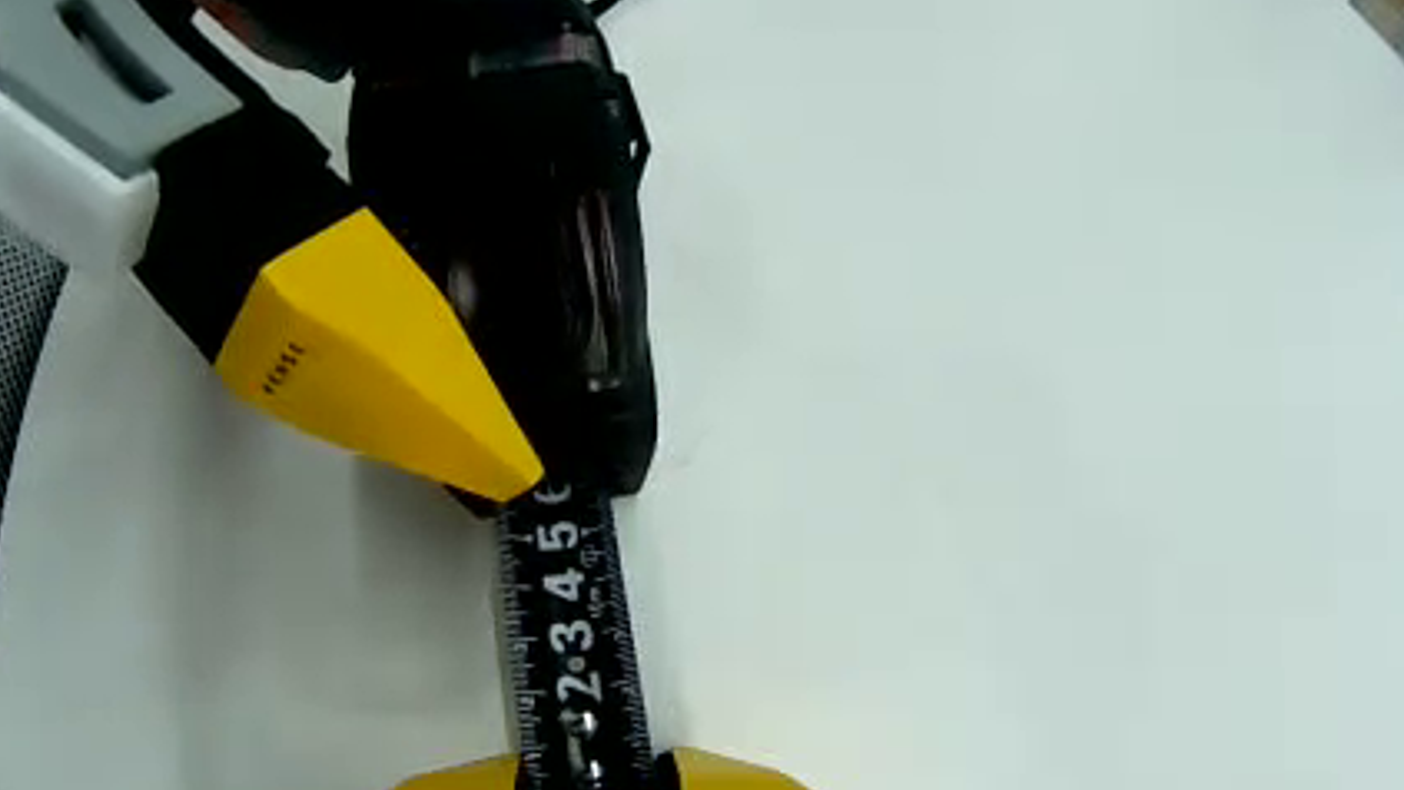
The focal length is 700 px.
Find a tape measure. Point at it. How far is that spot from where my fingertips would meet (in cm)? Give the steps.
Where the fingertips would meet: at (625, 747), depth ≈ 12.5 cm
Tape measure: at (562, 565), depth ≈ 12.6 cm
Ahead = object depth - fingertip depth = 12.6 - 12.5 = 0.1 cm
Right of the fingertips ≈ -1.2 cm
Down from the fingertips ≈ -3.7 cm
Distance = sqrt(ahead^2 + right^2 + down^2) = sqrt(0.1^2 + (-1.2)^2 + (-3.7)^2) = 3.9 cm
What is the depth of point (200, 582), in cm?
14.8
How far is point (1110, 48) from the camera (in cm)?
22.3
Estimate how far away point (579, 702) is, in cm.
11.8
